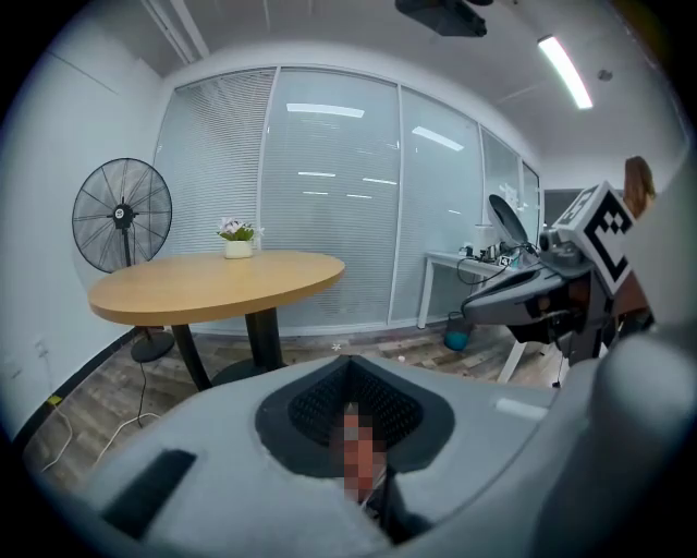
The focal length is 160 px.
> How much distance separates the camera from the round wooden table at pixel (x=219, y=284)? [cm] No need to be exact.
29 cm
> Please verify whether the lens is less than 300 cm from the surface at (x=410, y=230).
Yes
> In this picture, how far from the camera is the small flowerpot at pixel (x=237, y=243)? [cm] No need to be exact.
63 cm
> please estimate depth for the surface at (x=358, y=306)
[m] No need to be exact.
1.42 m
